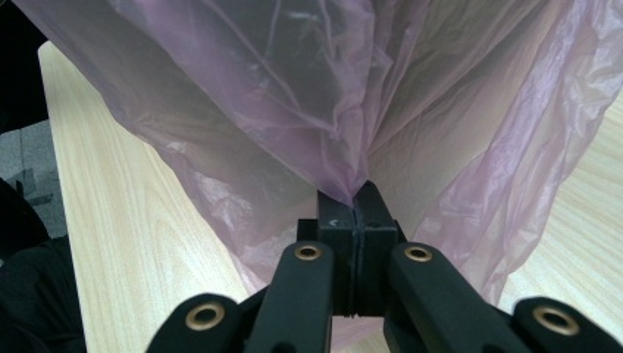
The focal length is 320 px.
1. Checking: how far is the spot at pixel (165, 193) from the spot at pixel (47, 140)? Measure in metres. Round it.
1.52
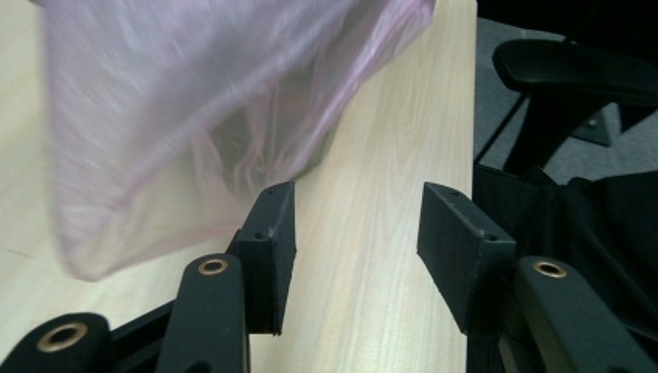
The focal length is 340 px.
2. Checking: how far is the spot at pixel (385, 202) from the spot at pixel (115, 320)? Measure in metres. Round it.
0.22
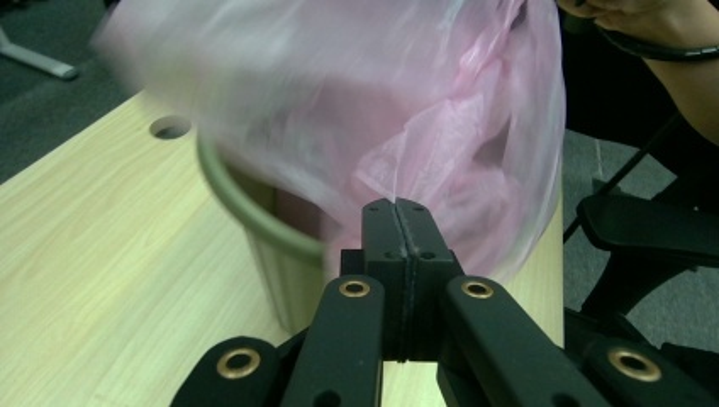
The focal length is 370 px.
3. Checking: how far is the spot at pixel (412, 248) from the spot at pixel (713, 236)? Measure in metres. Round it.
0.62
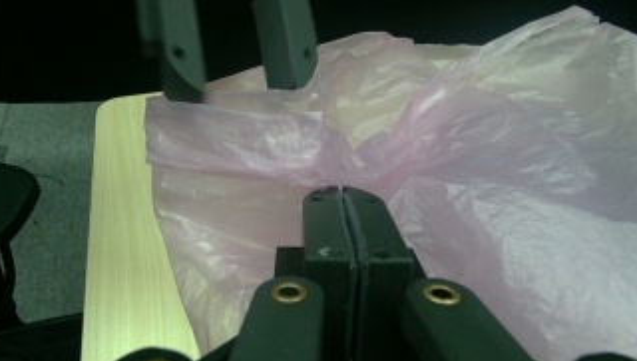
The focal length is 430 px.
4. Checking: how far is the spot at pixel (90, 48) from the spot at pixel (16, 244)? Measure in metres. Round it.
0.56
